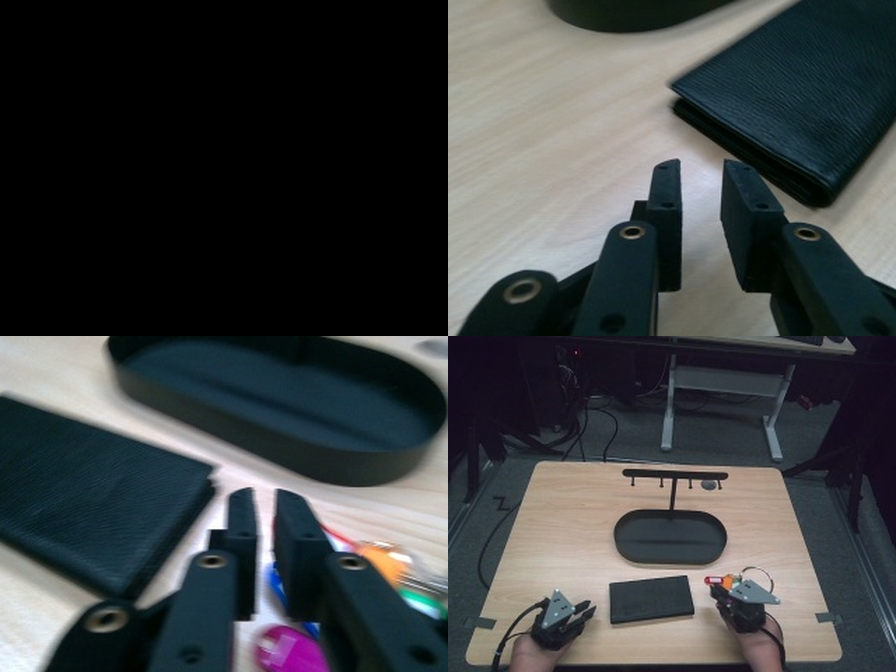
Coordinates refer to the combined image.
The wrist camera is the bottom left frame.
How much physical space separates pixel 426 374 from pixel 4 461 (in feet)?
0.998

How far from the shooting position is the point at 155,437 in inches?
9.04

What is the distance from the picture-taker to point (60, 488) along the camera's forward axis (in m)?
0.173

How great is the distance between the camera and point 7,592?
15.1 cm

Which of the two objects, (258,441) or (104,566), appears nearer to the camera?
(104,566)

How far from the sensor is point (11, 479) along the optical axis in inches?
6.99

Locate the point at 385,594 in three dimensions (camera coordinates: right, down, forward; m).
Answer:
(0.032, 0.018, 0.058)

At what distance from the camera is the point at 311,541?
7.5 centimetres

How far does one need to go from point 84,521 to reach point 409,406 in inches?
10.24

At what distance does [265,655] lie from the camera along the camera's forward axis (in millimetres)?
123

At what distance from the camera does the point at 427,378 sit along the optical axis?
230 mm

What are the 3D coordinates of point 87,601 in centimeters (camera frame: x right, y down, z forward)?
(-6.5, 4.6, 14.7)

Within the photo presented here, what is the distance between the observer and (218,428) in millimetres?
216

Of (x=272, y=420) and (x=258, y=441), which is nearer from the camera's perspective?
(x=258, y=441)

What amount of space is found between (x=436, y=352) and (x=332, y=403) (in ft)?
0.598

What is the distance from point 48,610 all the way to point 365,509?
17.9 centimetres

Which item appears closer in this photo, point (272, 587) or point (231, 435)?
point (272, 587)
